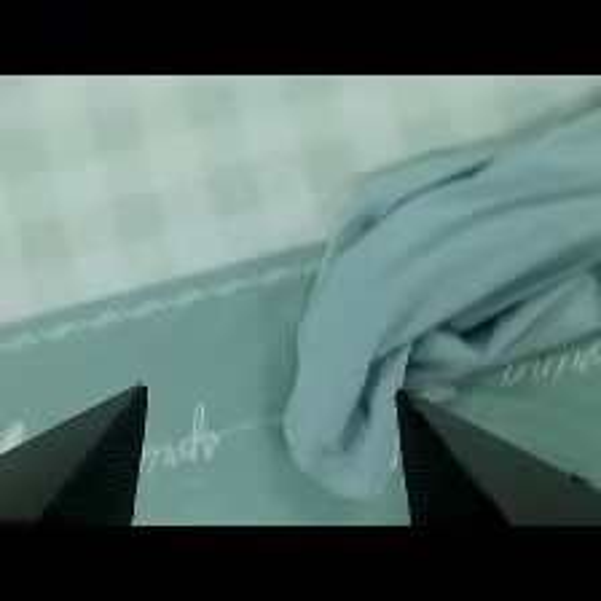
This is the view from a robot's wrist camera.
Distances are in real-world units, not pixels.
A straight line from the spot at (x=173, y=234) to the spot at (x=578, y=253) would be 31.3 centimetres long.
By my estimate, the spot at (x=232, y=376) is 50.6 centimetres from the camera.
From the viewpoint of this photo, the spot at (x=537, y=312) is 48.6 centimetres away.
